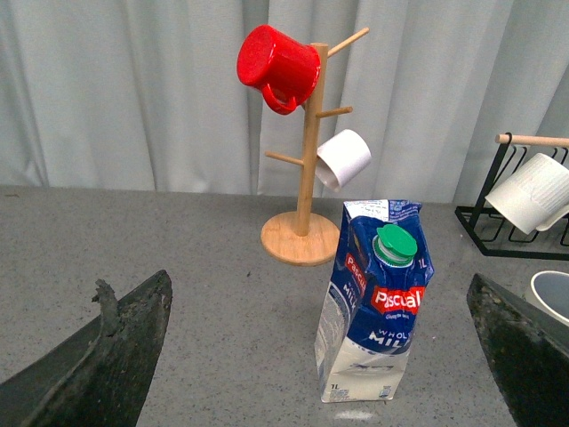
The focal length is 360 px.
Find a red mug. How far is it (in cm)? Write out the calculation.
Position in the image: (277, 66)
Endpoints: (239, 53), (313, 88)
Apparent size = sqrt((313 - 239)^2 + (88 - 53)^2) = 82 px
True size ≈ 9.3 cm
Depth = focal length * true size / apparent size = 360 * 9.3 / 82 = 40.8 cm
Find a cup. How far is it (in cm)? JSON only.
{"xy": [532, 197], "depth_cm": 50.5}
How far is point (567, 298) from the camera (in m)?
0.406
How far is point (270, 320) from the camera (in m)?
0.443
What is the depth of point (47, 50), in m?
0.549
